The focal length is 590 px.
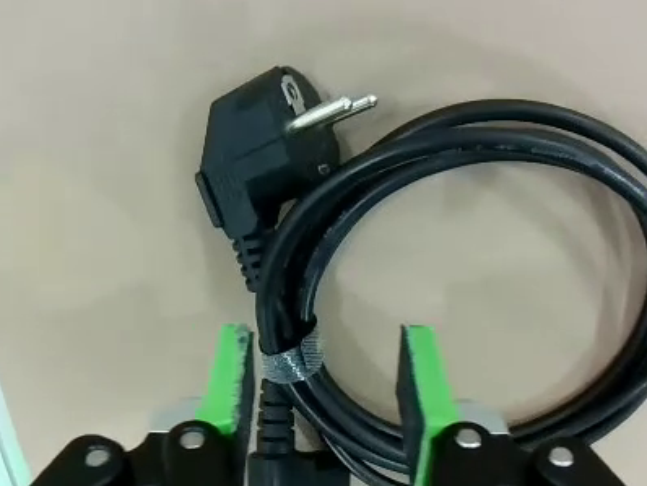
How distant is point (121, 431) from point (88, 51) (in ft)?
0.481

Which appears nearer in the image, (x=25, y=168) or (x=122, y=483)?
(x=122, y=483)

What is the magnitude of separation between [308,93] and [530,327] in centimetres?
11.2

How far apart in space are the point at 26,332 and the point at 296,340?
11.1 cm

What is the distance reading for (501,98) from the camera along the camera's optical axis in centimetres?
17.7

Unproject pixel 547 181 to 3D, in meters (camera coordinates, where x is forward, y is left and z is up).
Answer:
(0.185, -0.074, 0.021)

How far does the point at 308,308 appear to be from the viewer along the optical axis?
0.601 ft

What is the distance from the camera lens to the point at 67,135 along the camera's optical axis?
185 mm

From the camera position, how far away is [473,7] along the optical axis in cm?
16.9

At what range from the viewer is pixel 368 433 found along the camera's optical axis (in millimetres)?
198

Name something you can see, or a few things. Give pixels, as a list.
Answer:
- coiled cable (560,156)

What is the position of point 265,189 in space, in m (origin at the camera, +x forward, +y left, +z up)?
(0.165, 0.016, 0.015)

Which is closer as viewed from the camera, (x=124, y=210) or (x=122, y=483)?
(x=122, y=483)

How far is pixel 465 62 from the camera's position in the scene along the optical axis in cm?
17.4

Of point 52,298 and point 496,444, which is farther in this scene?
point 52,298

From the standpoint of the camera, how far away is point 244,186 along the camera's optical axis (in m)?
0.164

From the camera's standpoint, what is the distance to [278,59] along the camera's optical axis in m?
0.176

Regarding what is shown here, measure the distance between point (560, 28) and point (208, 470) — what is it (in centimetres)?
16.2
